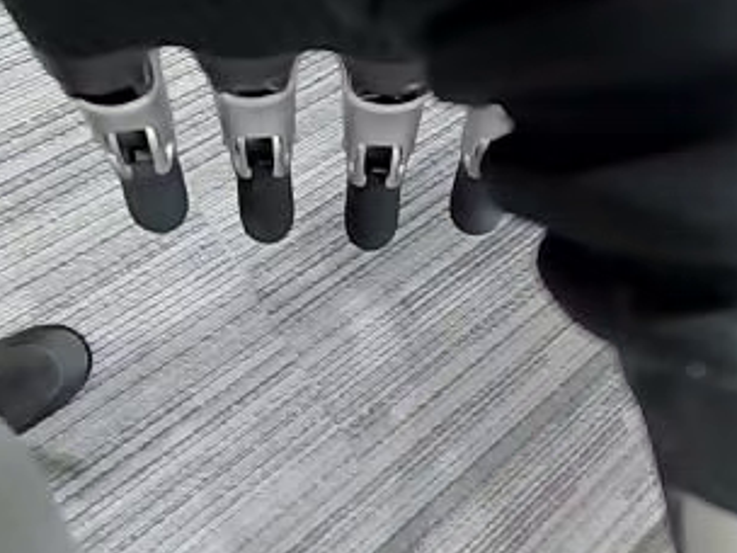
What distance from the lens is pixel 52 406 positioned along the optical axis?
0.566 m

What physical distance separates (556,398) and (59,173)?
51.5 cm

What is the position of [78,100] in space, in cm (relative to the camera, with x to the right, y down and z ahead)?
(-5.2, -3.2, 13.9)

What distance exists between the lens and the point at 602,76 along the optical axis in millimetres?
67

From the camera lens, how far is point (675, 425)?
3.23 inches

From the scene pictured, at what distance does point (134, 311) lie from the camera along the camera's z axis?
2.058 ft

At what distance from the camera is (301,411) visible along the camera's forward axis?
2.202 feet

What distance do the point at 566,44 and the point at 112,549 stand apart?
0.626 m

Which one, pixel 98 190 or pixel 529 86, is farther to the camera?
pixel 98 190

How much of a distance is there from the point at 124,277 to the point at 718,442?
598mm

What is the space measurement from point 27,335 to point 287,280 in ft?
0.705

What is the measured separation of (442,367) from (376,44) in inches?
25.72

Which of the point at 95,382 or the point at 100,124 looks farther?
the point at 95,382

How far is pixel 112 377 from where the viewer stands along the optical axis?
61.6 centimetres

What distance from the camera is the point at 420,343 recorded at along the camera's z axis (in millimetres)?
722

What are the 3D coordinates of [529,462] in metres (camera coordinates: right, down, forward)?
(0.164, 0.188, 0.759)

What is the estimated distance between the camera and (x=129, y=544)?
60.7 centimetres

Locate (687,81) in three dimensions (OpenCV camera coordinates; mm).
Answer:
(26, -16, 63)

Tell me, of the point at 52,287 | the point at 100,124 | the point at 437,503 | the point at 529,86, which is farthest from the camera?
the point at 437,503

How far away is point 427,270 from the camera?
733 mm

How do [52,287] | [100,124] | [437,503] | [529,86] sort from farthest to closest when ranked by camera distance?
[437,503], [52,287], [100,124], [529,86]

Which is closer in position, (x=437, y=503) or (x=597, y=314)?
(x=597, y=314)

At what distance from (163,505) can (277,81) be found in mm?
521
